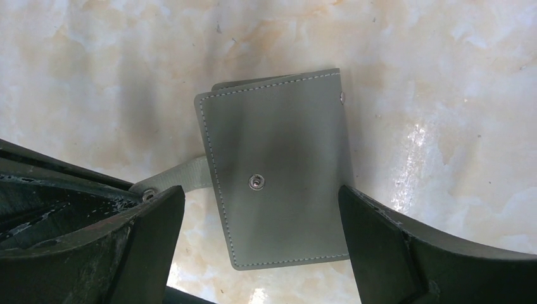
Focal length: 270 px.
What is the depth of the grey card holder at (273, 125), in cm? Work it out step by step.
Physical size ≈ 10.5 cm
Edge pixels: (266, 78), (290, 265)
Size in the image = sqrt((290 - 266)^2 + (265 - 78)^2) = 189 px
Depth = focal length * physical size / size in the image = 270 * 10.5 / 189 = 15.0 cm
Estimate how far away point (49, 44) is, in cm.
18.7
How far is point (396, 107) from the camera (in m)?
0.148
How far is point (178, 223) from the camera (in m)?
0.137
